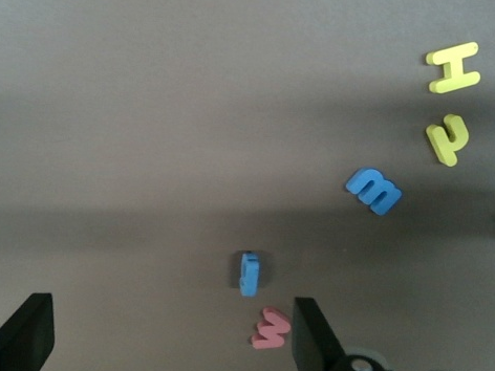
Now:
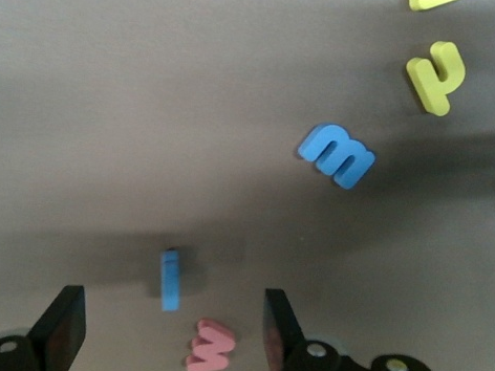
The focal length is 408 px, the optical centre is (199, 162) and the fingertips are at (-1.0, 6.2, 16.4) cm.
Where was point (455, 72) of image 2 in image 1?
[461, 136]
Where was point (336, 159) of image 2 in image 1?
[373, 193]
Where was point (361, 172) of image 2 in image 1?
[391, 203]
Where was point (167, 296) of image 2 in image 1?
[248, 283]
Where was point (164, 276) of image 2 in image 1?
[244, 269]
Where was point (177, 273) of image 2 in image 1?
[257, 268]
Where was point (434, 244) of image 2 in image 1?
[447, 261]
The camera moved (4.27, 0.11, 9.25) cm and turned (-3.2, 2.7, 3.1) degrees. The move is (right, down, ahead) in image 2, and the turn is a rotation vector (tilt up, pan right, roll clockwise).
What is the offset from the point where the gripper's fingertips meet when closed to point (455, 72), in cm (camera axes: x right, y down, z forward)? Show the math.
Same point in image 1: (461, 136)
Lens distortion: small
Corrected for the turn = (461, 136) rotated by (3.2, -2.7, -3.1) degrees = (434, 101)
Shift in y = 101 - 72 = 29 px
Pixels from centre = 101 - 162 = -61 px
Depth = (focal length * move down - pixels from centre * move ahead) / shift = (408 * 0.11 - (-61) * 9.25) / 29 = (44.88 - (-564.25)) / 29 = 609.13 / 29 = 21.0 cm
Right of the camera ~ 13.4 cm
Down from the camera ~ -4.7 cm
From the fingertips = (right, down, depth) - fingertips = (13.4, -4.7, 21.0) - (-1.0, 6.2, 16.4) = (14.4, -10.9, 4.6) cm
Between the fingers? no
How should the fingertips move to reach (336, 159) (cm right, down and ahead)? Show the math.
Same point in image 1: (373, 193)
Lens distortion: small, but the parallax is too slight for a reliable depth
Estimated depth ~ 21.4 cm
Right of the camera = (x - centre x) * depth / focal length = (336 - 199) * 21.4 / 408 = 7.2 cm
Down from the camera = (y - centre y) * depth / focal length = (159 - 162) * 21.4 / 408 = -0.2 cm
From the fingertips = (right, down, depth) - fingertips = (7.2, -0.2, 21.4) - (-1.0, 6.2, 16.4) = (8.2, -6.4, 5.0) cm
Between the fingers? no
